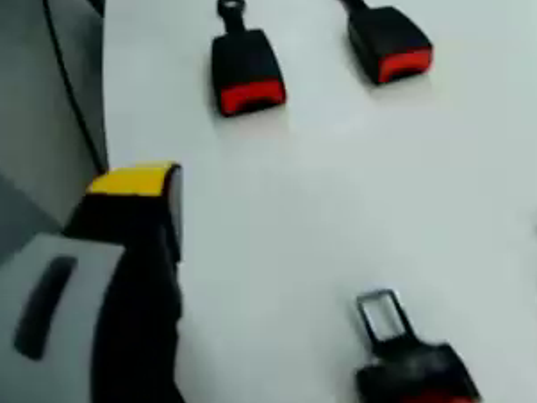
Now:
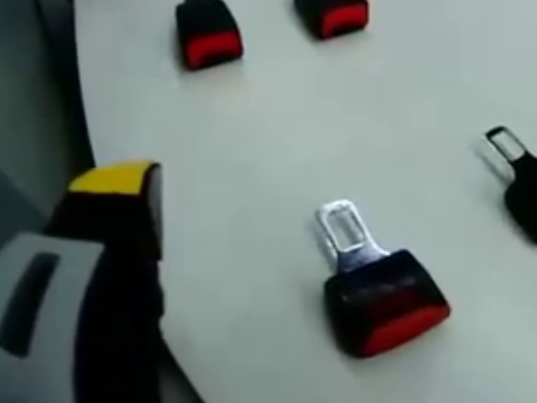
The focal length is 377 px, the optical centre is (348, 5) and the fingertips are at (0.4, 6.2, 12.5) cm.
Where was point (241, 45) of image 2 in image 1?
[284, 91]
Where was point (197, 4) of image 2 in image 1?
[237, 37]
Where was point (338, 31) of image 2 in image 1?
[396, 75]
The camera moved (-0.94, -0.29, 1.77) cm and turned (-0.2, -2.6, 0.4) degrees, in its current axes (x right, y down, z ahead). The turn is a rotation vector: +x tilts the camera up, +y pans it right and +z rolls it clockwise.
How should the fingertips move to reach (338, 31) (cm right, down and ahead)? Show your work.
Same point in image 1: (396, 75)
Lens distortion: too large to triangulate
Depth ≈ 32.4 cm
Right of the camera = (x − centre x) × depth ÷ focal length = (338 − 348) × 32.4 ÷ 377 = -0.9 cm
Down from the camera = (y − centre y) × depth ÷ focal length = (31 − 5) × 32.4 ÷ 377 = 2.2 cm
From the fingertips = (right, down, depth) − fingertips = (-0.9, 2.2, 32.4) − (0.4, 6.2, 12.5) = (-1.3, -4.0, 19.9) cm
If I closed now, would that point be between the fingertips? no
